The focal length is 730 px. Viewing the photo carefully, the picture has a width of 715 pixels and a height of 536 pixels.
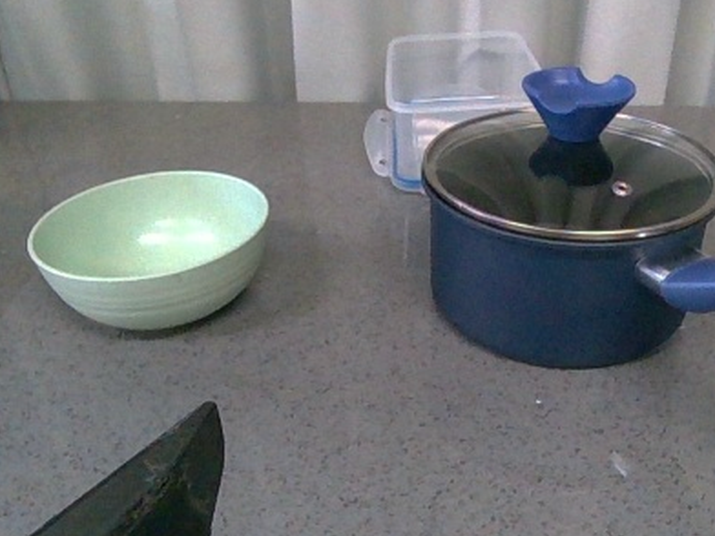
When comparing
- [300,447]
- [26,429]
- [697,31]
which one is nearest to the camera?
[300,447]

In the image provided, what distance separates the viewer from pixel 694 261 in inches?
13.41

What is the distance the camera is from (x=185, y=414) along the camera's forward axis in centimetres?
38.5

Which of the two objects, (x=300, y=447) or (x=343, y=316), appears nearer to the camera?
(x=300, y=447)

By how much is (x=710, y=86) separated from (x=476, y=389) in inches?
21.73

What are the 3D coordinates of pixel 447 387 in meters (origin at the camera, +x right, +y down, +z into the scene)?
(0.049, 0.064, 0.386)

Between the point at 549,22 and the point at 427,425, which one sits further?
the point at 549,22

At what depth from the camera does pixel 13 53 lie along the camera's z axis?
802 millimetres

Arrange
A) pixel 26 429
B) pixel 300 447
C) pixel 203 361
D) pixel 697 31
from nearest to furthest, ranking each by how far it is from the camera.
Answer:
1. pixel 300 447
2. pixel 26 429
3. pixel 203 361
4. pixel 697 31

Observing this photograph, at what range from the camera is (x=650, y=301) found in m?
0.362

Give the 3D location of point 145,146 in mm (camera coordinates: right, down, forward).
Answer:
(-196, -114, 705)

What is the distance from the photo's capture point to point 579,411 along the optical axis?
0.362 m

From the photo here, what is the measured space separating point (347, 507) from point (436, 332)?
0.438 ft

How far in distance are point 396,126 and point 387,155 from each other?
2.47 inches

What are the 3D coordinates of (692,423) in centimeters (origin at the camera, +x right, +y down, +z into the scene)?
(16.8, 7.9, 34.8)

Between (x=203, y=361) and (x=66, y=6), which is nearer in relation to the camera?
(x=203, y=361)

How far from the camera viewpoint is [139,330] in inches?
17.72

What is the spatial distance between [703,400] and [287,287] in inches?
10.27

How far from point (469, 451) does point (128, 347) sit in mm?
210

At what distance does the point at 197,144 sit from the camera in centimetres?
70.4

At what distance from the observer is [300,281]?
48.4 cm

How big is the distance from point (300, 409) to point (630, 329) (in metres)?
0.178

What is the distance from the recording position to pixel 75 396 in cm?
40.3
